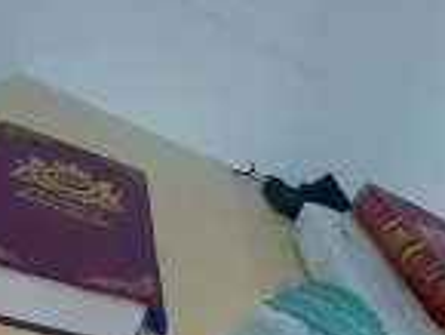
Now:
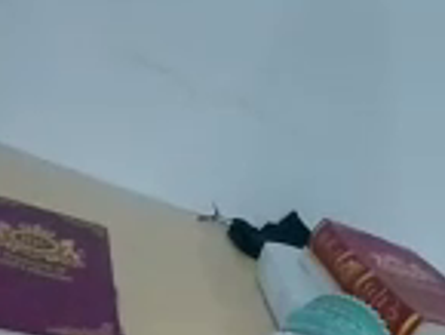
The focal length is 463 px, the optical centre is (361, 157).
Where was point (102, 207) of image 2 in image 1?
[139, 152]
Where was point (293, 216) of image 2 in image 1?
[329, 178]
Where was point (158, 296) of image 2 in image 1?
[193, 249]
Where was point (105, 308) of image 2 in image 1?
[145, 259]
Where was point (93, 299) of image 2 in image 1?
[132, 248]
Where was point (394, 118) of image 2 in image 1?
[442, 87]
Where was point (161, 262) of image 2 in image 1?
[196, 214]
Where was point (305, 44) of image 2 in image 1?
[359, 1]
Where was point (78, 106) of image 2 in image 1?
[118, 46]
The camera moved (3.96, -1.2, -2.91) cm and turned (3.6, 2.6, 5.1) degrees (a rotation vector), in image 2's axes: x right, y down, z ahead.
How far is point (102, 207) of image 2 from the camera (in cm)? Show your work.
Same point in image 1: (139, 152)
Lens distortion: too large to triangulate
Depth by eye ≈ 63.5 cm
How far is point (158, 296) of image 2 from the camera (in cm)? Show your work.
Same point in image 1: (193, 249)
Lens distortion: too large to triangulate
Depth by eye ≈ 48.5 cm
